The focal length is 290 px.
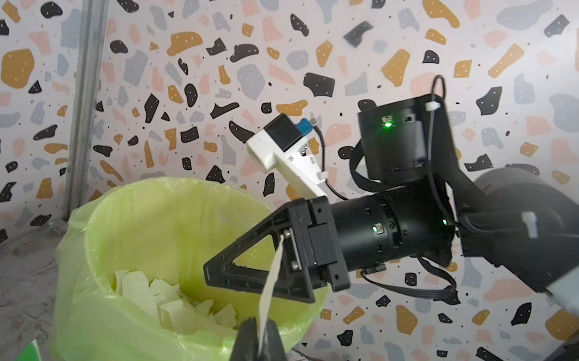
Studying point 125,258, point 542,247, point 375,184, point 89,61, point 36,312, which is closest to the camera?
point 542,247

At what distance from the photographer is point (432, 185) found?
0.24 metres

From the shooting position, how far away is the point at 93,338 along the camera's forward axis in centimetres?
21.4

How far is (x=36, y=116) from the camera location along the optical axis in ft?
1.64

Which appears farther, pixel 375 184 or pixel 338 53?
pixel 338 53

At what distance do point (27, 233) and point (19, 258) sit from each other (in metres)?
0.07

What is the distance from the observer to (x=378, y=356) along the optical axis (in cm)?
64.7

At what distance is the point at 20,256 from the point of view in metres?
0.52

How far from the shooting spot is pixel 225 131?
1.872 feet

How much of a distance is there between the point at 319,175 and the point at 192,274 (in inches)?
13.00

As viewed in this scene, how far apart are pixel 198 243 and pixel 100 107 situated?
38.2 cm

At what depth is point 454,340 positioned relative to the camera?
1.996ft

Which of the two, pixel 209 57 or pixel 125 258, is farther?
pixel 209 57

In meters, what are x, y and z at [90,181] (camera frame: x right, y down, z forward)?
(-0.478, 0.003, 0.649)

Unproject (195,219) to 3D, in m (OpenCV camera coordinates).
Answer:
(-0.152, 0.058, 0.450)

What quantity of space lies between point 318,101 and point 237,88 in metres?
0.15

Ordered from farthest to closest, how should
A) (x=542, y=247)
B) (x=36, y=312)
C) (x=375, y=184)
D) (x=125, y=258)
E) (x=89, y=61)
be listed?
(x=89, y=61), (x=36, y=312), (x=125, y=258), (x=375, y=184), (x=542, y=247)

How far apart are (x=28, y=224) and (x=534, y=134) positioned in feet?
3.14

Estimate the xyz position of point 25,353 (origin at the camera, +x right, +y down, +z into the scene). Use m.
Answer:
(-0.184, 0.112, 0.187)

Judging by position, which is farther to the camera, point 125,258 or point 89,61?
point 89,61

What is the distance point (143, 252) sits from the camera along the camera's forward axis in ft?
1.36

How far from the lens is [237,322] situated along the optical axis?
478 millimetres

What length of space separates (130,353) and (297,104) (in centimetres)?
43.5
